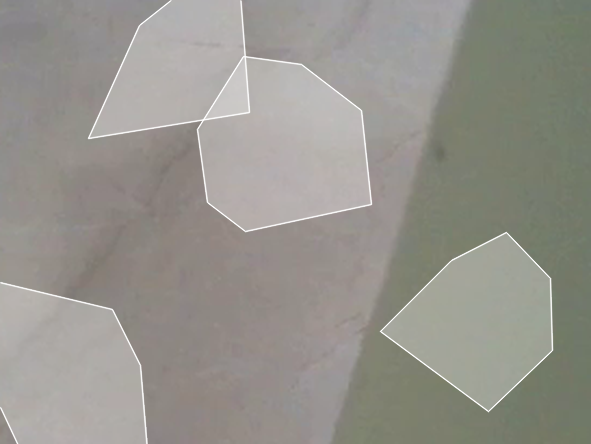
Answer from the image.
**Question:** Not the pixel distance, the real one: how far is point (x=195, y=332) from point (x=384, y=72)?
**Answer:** About 4.2 in.

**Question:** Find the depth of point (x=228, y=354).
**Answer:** About 8.7 in.

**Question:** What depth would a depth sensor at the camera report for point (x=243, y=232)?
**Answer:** About 9.5 in.

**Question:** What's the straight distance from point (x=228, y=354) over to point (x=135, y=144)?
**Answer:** About 3.1 in.

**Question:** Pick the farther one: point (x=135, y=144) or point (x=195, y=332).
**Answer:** Point (x=135, y=144).

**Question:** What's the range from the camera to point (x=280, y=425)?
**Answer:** About 8.2 in.

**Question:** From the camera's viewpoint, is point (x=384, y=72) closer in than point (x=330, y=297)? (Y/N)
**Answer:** N.

